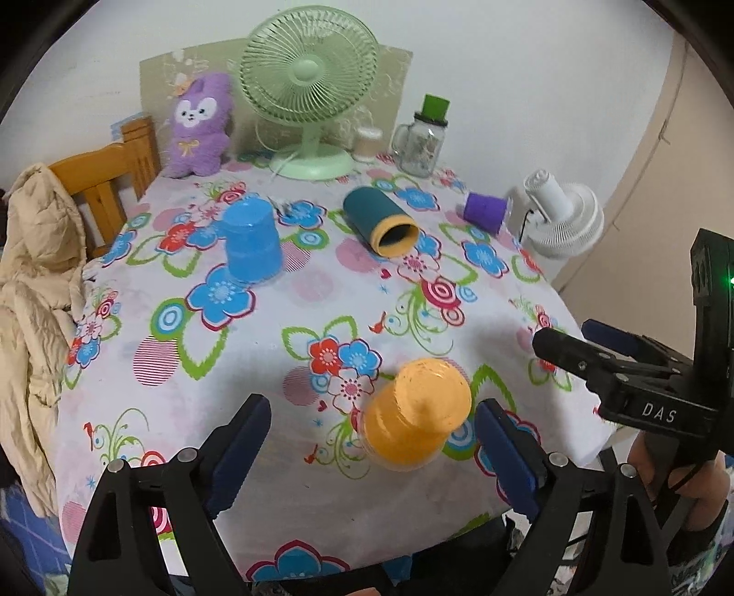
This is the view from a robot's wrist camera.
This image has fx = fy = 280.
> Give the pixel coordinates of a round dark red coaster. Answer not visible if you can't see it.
not visible
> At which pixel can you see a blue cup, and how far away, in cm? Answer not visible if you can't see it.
(249, 245), 25.6 centimetres
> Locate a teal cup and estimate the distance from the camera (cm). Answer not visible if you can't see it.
(380, 222), 32.3 centimetres
